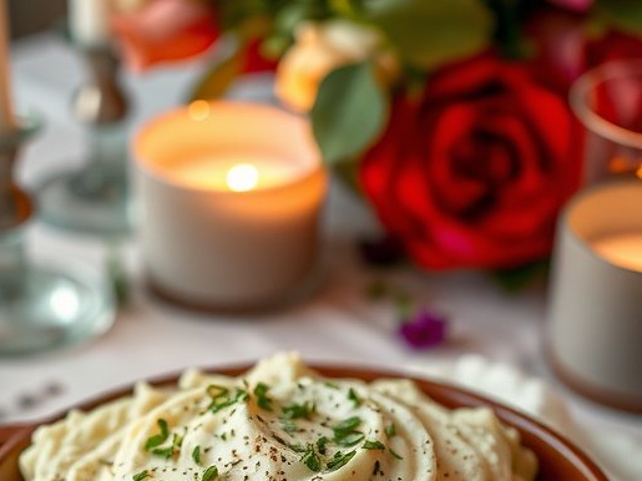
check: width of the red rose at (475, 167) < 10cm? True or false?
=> True
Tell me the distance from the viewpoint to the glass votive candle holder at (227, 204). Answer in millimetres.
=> 788mm
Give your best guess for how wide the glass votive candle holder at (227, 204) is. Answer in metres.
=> 0.073m
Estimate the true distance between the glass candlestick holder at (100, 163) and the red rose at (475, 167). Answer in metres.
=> 0.178m
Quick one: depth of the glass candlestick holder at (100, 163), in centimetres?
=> 89.4cm
